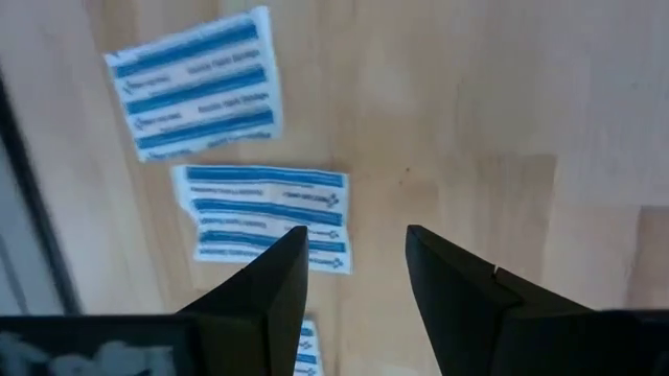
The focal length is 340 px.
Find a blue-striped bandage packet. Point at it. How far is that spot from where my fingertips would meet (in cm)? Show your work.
Where the fingertips would meet: pixel (366, 246), depth ~ 10.9 cm
Blue-striped bandage packet: pixel (195, 79), depth ~ 15.6 cm
Ahead = object depth - fingertip depth = 15.6 - 10.9 = 4.7 cm
Right of the fingertips ~ -7.4 cm
Down from the fingertips ~ -6.8 cm
Total distance = sqrt(ahead**2 + right**2 + down**2) = sqrt(4.7**2 + (-7.4)**2 + (-6.8)**2) = 11.1 cm
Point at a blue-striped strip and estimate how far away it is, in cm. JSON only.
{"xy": [240, 32], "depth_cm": 14.4}
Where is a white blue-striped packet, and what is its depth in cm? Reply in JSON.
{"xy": [309, 360], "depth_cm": 19.3}
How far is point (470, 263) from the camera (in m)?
0.082
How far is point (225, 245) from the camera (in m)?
0.182
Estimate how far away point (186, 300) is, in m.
0.208
